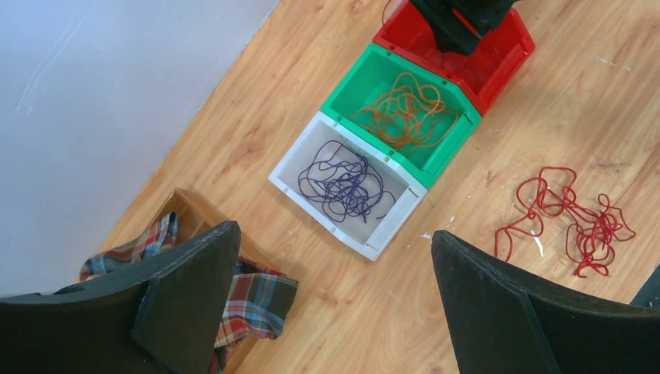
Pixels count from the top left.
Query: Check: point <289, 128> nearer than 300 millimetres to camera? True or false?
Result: false
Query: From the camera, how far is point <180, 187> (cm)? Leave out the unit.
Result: 61.8
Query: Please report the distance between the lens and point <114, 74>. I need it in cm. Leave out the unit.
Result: 49.8
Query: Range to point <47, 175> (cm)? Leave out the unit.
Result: 50.5
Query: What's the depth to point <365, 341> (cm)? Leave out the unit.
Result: 46.1
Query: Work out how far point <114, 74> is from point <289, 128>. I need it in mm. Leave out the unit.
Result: 273
